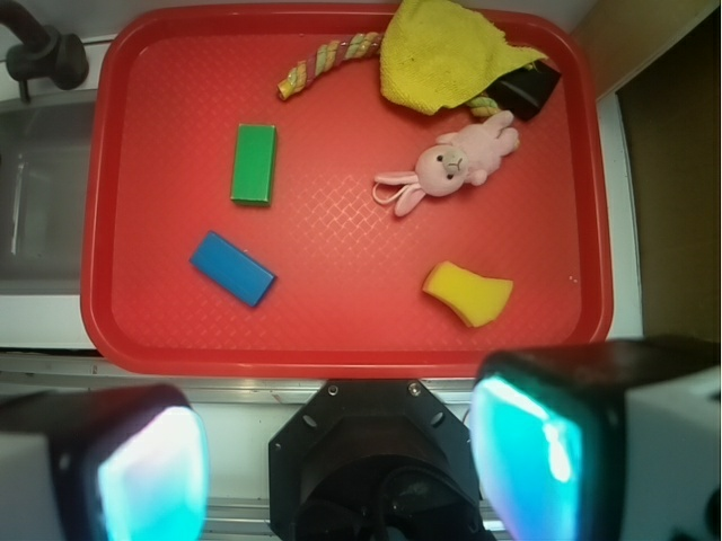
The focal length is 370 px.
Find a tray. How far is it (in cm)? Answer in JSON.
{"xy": [339, 349], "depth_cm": 28.3}
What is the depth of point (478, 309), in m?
0.257
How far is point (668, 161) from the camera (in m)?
0.264
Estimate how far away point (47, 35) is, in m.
0.267
